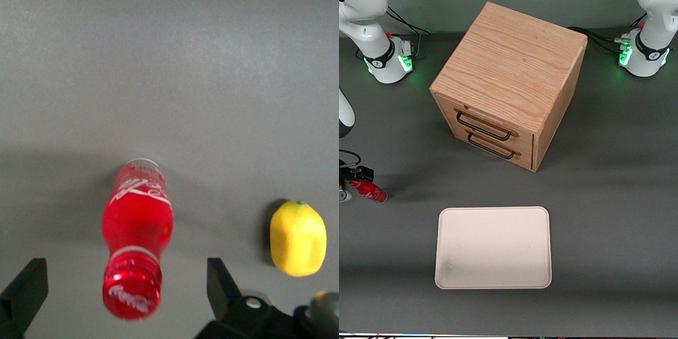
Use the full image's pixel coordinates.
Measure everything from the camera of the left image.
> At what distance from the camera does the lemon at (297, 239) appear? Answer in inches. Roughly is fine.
10 in
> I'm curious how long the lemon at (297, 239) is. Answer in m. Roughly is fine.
0.08 m
